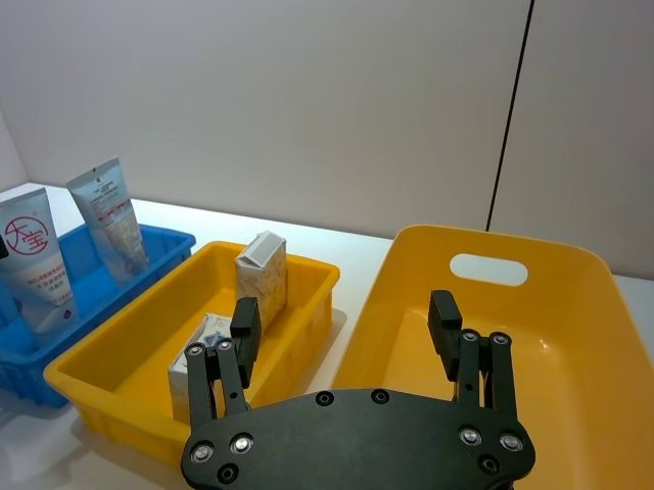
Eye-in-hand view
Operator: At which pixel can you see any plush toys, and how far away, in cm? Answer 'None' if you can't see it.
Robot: None
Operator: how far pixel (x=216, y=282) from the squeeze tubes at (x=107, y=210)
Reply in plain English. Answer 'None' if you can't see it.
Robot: A straight line from pixel (x=216, y=282) to the squeeze tubes at (x=107, y=210) would be 15.2 cm long.
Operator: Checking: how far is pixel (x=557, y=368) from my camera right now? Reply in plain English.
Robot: From the lens, pixel (x=557, y=368) is about 41.5 cm away.
